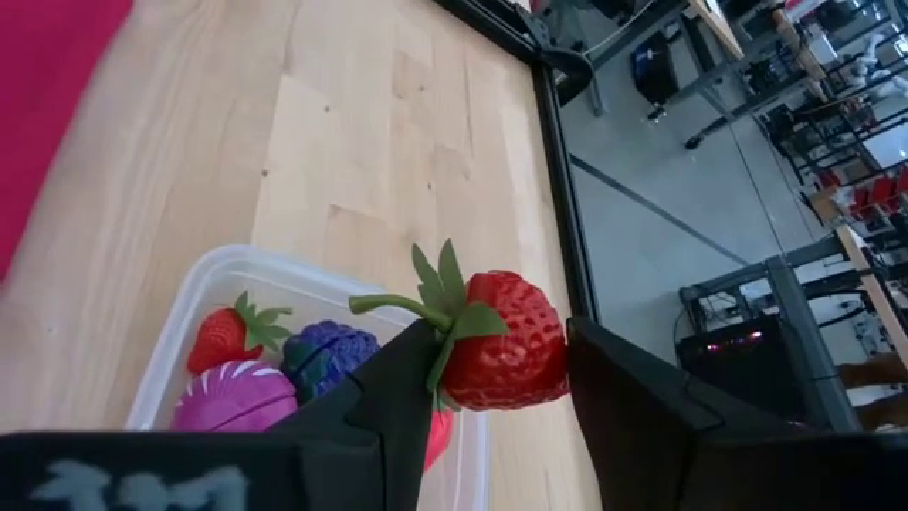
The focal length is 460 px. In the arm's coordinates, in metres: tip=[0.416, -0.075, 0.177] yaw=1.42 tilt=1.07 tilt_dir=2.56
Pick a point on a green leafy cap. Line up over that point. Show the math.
Green leafy cap: at (266, 332)
Going straight down, the gripper lands at: (500, 336)
Offset right in the image ≈ -0.017 m
Offset up in the image ≈ 0.047 m
Image right, in the arm's axes = (cos(yaw), sin(yaw)) = (cos(1.42), sin(1.42)) = (0.150, 0.989)
Image up, in the arm's axes = (-sin(yaw), cos(yaw)) = (-0.989, 0.150)
Move = offset right × image right + offset up × image up = -0.017 × (0.150, 0.989) + 0.047 × (-0.989, 0.150) = (-0.049, -0.010) m
Target = tip + move = (0.416, -0.075) + (-0.049, -0.010) = (0.367, -0.085) m
Length of the move = √((-0.049)² + (-0.010)²) = 0.050 m
Lined up before the move (within 0.02 m)? 0.050 ≥ 0.02, so no
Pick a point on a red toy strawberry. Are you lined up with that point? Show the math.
Red toy strawberry: at (237, 331)
Going straight down, the gripper lands at: (500, 336)
Offset right in the image ≈ -0.030 m
Offset up in the image ≈ 0.044 m
Image right, in the arm's axes = (cos(yaw), sin(yaw)) = (cos(1.42), sin(1.42)) = (0.150, 0.989)
Image up, in the arm's axes = (-sin(yaw), cos(yaw)) = (-0.989, 0.150)
Move = offset right × image right + offset up × image up = -0.030 × (0.150, 0.989) + 0.044 × (-0.989, 0.150) = (-0.048, -0.023) m
Target = tip + move = (0.416, -0.075) + (-0.048, -0.023) = (0.368, -0.098) m
Length of the move = √((-0.048)² + (-0.023)²) = 0.053 m
Lined up (within 0.02 m)? 0.053 ≥ 0.02, so no
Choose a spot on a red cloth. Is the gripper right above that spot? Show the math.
Red cloth: at (54, 30)
Going straight down, the gripper lands at: (500, 336)
Offset right in the image ≈ -0.156 m
Offset up in the image ≈ 0.191 m
Image right, in the arm's axes = (cos(yaw), sin(yaw)) = (cos(1.42), sin(1.42)) = (0.150, 0.989)
Image up, in the arm's axes = (-sin(yaw), cos(yaw)) = (-0.989, 0.150)
Move = offset right × image right + offset up × image up = -0.156 × (0.150, 0.989) + 0.191 × (-0.989, 0.150) = (-0.212, -0.126) m
Target = tip + move = (0.416, -0.075) + (-0.212, -0.126) = (0.204, -0.201) m
Length of the move = √((-0.212)² + (-0.126)²) = 0.247 m
Lined up (within 0.02 m)? 0.247 ≥ 0.02, so no
